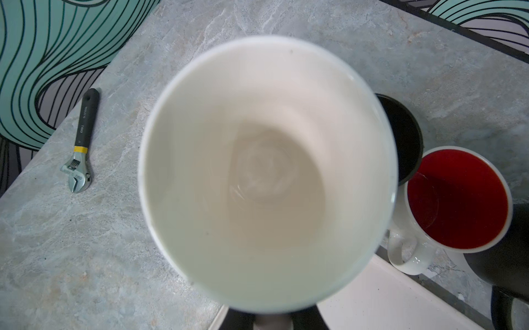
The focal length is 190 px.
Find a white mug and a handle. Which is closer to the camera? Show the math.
White mug: pixel (406, 230), depth: about 17.8 cm
Handle: pixel (91, 98), depth: about 30.0 cm
Comparison: 17.8 < 30.0
Closer: white mug
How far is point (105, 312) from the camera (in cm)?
24.2
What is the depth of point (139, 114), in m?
0.299
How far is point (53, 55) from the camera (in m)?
0.300
